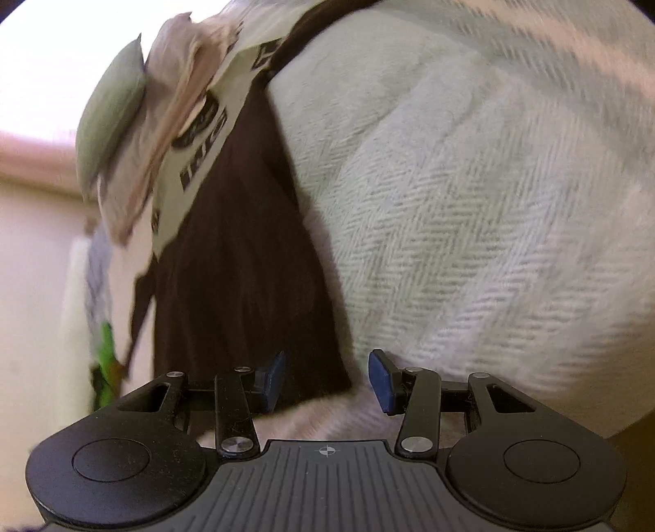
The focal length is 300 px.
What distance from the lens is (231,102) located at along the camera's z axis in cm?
40.1

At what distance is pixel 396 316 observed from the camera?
0.515 feet

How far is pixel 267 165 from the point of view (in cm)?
25.0

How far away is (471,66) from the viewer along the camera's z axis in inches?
5.42

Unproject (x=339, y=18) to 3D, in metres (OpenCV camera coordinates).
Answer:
(0.022, -0.290, 0.245)

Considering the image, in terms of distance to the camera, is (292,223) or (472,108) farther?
(292,223)

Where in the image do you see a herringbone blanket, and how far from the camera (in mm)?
[470, 204], 135 mm

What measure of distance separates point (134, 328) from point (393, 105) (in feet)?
2.264

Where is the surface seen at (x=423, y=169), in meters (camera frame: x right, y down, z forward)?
(0.059, -0.062, 0.157)

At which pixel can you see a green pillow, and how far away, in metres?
(110,110), 0.557 metres

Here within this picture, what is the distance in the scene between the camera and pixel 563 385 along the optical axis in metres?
0.091

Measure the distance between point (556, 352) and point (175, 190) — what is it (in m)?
0.587

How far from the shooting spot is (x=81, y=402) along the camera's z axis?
90.0cm

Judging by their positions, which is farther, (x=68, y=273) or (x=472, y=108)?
(x=68, y=273)

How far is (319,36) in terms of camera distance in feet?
0.864

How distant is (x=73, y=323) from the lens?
43.79 inches

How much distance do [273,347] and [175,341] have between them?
206 millimetres

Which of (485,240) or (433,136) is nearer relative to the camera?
(485,240)

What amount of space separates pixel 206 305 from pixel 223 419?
0.256 metres
